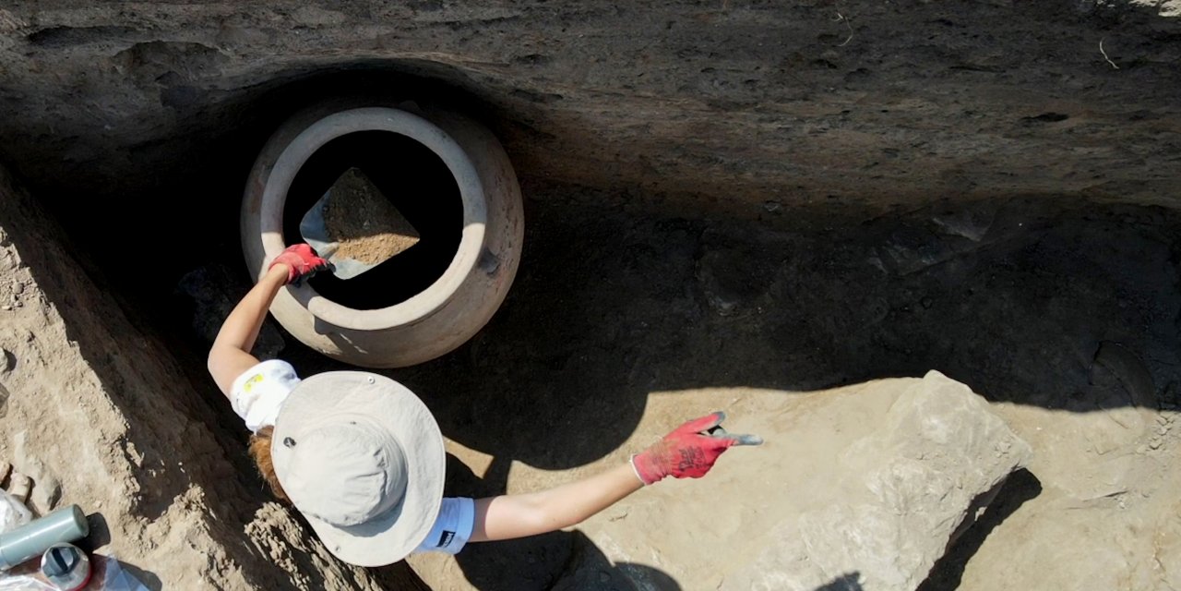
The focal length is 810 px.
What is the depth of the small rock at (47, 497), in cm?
178.1
